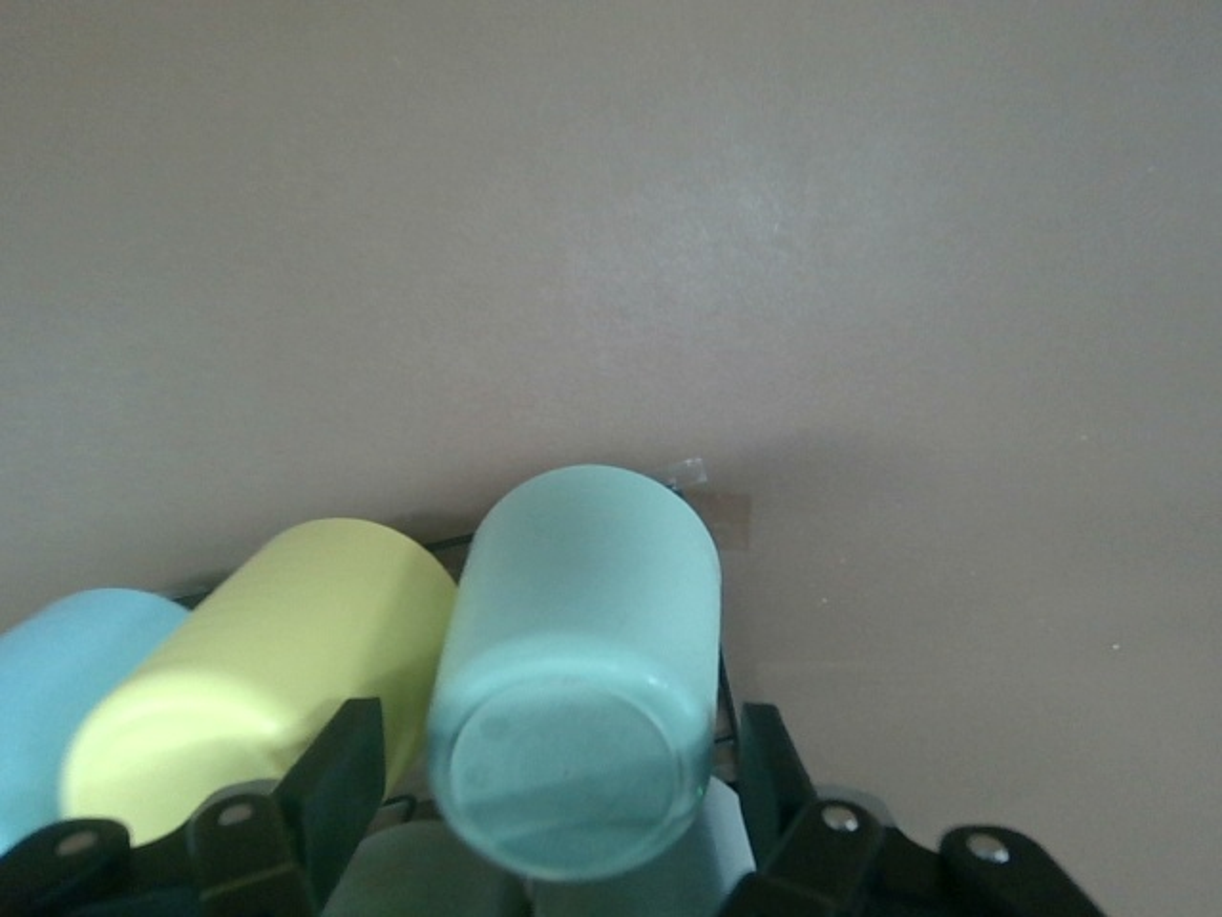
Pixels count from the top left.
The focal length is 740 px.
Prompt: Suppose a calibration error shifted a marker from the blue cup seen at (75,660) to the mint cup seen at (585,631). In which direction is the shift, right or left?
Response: right

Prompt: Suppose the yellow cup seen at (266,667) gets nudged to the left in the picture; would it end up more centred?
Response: no

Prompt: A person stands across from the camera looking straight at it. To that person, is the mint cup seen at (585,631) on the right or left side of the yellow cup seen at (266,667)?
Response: left

